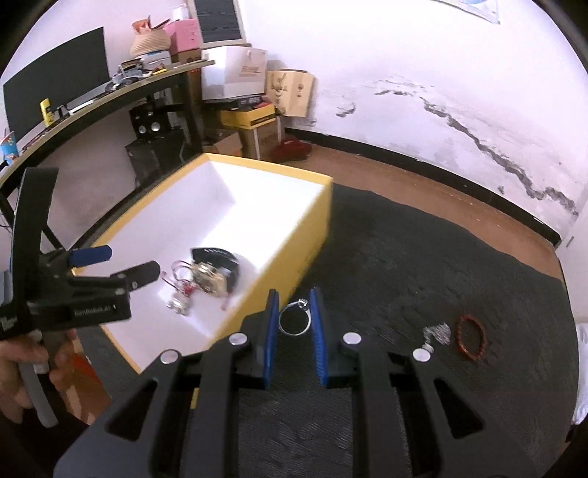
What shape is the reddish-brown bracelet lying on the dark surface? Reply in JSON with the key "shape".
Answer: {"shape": "ring"}
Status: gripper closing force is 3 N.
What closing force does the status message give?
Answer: 3 N
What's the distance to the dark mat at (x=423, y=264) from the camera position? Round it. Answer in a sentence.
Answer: I'd estimate 32 cm.
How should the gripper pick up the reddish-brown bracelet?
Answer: Close the fingers gently on one side of the band and lift it slowly.
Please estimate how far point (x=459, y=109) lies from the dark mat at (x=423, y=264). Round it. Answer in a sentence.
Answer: That's roughly 129 cm.
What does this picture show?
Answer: A gripper hangs over a dark surface with a few pieces of jewellery on it, next to an open white-lined box holding more small items, while someone holds another gripper at the left.
